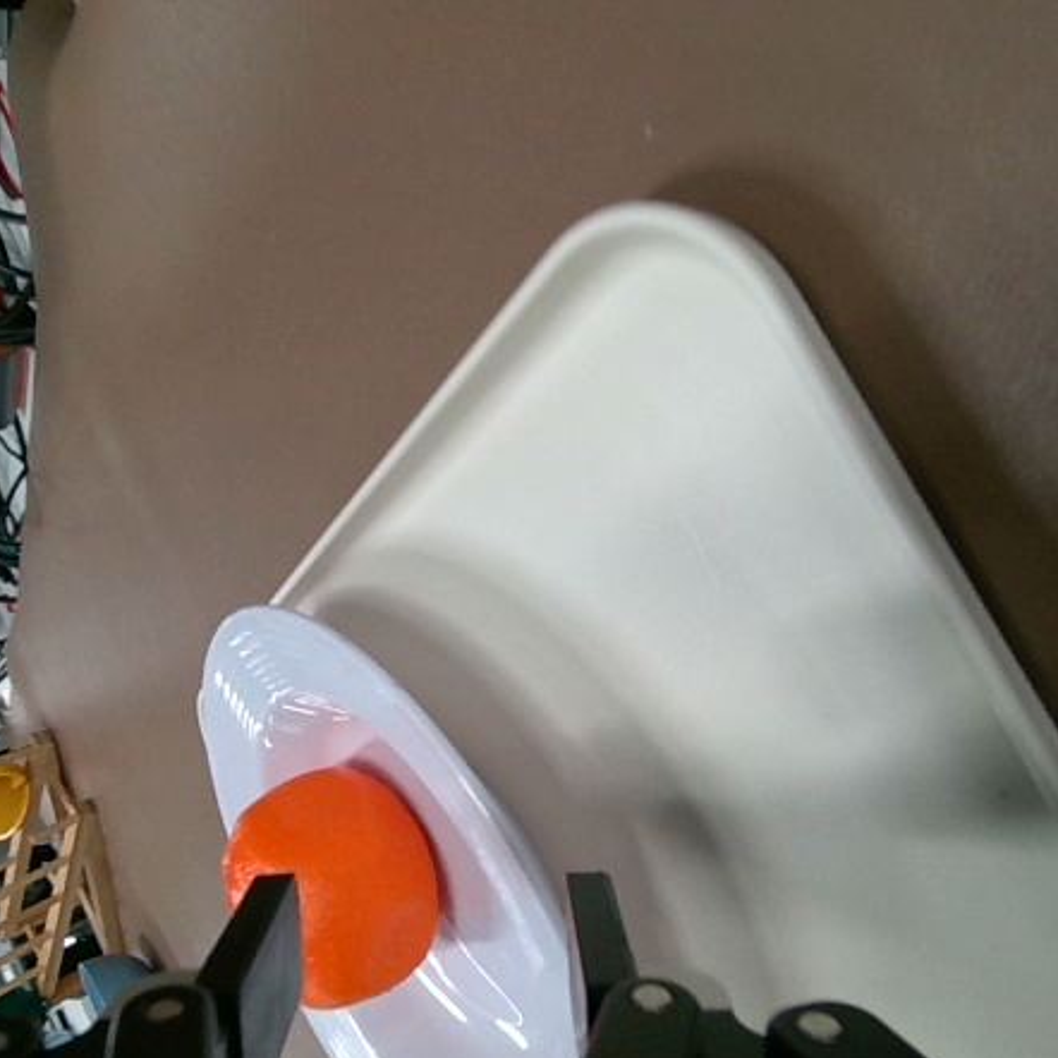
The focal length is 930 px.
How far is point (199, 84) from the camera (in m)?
0.28
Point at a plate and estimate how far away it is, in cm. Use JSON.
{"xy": [463, 1054], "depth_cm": 34.2}
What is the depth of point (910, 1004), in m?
0.17
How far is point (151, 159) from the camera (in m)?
0.32
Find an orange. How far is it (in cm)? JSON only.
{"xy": [333, 827], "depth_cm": 28.3}
